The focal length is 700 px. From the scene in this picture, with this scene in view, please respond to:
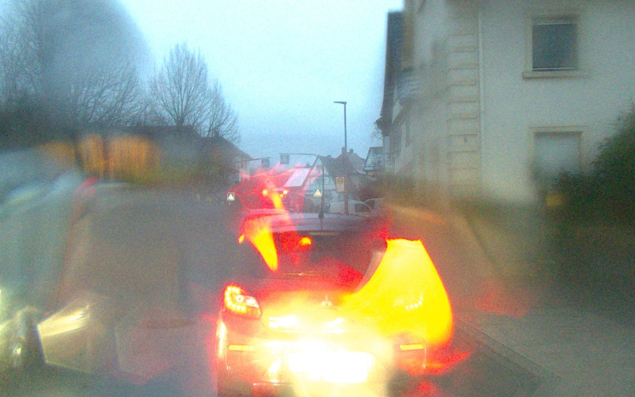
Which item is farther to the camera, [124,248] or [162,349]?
[124,248]

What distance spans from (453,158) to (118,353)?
36.7 feet

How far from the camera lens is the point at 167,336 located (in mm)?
8501

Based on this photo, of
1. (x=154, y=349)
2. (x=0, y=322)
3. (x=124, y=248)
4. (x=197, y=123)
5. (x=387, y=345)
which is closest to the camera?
(x=387, y=345)

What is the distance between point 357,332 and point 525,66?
43.9 ft

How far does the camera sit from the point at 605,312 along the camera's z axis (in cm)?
964

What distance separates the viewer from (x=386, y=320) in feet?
16.0

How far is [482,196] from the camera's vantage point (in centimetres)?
1668

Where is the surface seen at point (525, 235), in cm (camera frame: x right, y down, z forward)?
(437, 74, 1479)

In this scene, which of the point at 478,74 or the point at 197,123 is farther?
the point at 197,123

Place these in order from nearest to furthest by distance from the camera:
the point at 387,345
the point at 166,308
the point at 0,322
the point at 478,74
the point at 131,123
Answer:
the point at 387,345 → the point at 0,322 → the point at 166,308 → the point at 478,74 → the point at 131,123

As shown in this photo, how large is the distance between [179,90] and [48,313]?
1598 inches

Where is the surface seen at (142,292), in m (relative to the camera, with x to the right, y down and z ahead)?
(-3.16, 1.62, 12.55)

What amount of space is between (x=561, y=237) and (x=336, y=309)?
1246 centimetres

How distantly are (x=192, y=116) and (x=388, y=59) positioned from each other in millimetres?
17834

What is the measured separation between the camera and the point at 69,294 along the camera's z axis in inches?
309

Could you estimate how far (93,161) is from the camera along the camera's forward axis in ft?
92.2

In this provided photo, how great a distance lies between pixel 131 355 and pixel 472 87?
11.8 m

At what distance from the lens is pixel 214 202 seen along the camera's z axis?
7188 cm

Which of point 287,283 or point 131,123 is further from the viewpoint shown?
point 131,123

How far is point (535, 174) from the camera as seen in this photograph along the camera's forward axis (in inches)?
658

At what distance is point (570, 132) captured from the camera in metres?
16.8

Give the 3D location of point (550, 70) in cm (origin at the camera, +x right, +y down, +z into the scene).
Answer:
(554, -290, 1682)
